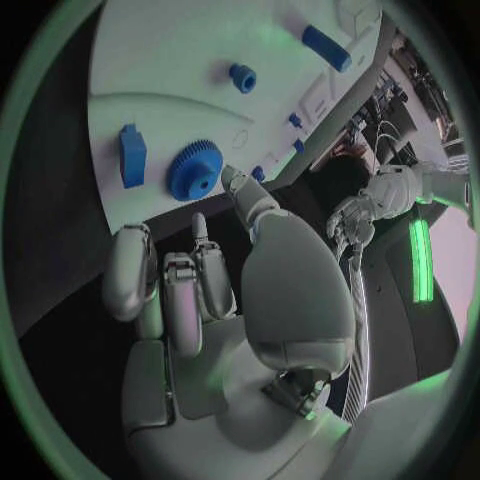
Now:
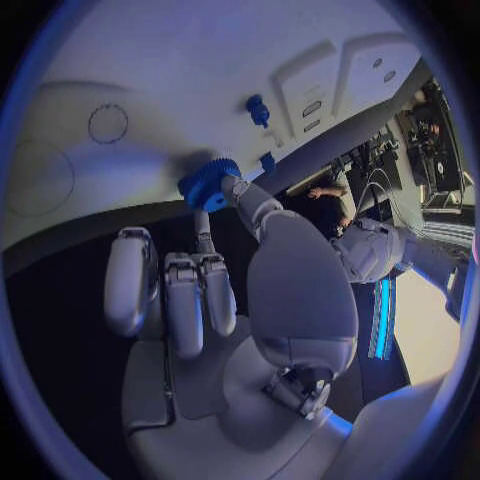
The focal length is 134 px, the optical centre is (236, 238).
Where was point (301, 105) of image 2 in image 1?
[314, 107]
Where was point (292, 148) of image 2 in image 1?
[312, 130]
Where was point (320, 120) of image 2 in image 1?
[326, 107]
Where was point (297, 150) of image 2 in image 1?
[315, 130]
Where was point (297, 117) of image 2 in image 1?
[312, 114]
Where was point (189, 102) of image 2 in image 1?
[268, 125]
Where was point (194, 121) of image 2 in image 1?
[268, 133]
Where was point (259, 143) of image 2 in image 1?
[293, 135]
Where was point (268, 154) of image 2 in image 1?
[298, 140]
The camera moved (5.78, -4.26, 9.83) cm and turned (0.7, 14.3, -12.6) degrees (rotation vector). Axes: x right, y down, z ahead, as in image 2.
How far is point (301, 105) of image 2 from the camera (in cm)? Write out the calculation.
Match in image 1: (314, 107)
Lens distortion: too large to triangulate
Depth by eye ~ 9.5 cm
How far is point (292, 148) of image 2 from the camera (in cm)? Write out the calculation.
Match in image 1: (312, 130)
Lens distortion: too large to triangulate
Depth by eye ~ 20.1 cm
